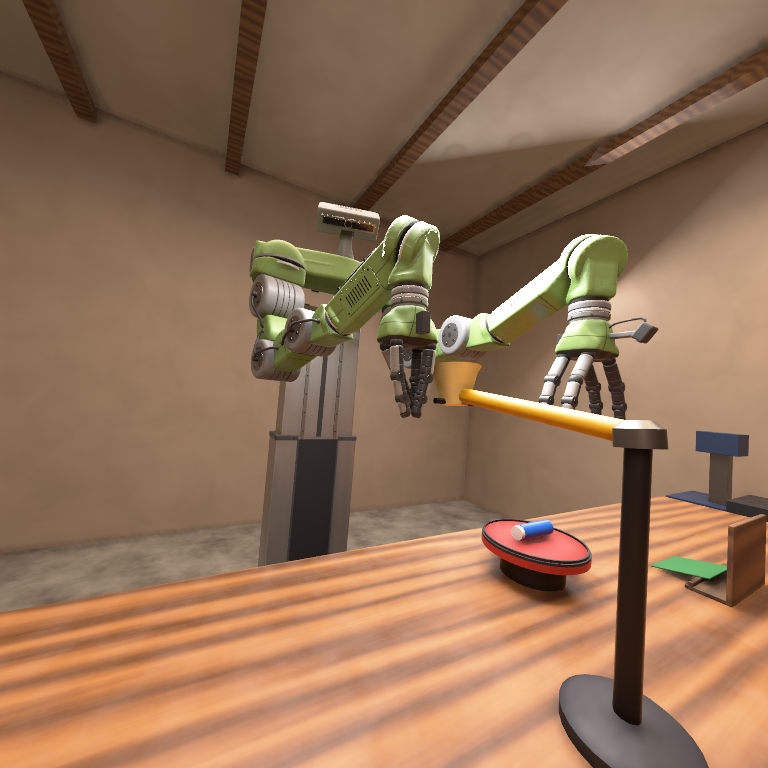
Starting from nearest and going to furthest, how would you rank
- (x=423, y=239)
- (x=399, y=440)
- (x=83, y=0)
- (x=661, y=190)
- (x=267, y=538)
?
(x=423, y=239) < (x=267, y=538) < (x=83, y=0) < (x=661, y=190) < (x=399, y=440)

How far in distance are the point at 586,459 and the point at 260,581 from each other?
2.926m

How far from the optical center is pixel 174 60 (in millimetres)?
1870

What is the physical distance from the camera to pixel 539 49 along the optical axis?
166.8 centimetres

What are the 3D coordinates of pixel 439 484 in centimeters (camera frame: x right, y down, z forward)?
(63.8, 115.6, 371.5)

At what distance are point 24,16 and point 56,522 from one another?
2899 mm

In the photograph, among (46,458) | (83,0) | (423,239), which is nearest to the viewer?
(423,239)

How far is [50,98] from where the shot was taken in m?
2.131

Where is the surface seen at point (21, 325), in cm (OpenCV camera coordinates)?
(-231.6, -37.4, 206.5)

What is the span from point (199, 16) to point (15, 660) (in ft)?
8.436

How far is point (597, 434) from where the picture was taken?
336 millimetres

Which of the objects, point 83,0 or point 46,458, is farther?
point 46,458

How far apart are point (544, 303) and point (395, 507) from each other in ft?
10.492

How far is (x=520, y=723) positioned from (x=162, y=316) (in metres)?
2.900

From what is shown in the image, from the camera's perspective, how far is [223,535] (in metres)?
2.483

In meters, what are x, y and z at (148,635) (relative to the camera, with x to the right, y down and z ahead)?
(-0.275, 0.293, 0.377)

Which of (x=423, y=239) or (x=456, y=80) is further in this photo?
(x=456, y=80)

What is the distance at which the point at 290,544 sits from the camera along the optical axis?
1.030 m

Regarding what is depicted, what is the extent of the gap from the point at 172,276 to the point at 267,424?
53.42 inches

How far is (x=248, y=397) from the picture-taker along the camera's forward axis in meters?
2.721

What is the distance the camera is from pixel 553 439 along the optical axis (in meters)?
2.976

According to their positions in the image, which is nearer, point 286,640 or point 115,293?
point 286,640

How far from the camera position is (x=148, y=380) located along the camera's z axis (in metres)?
2.387
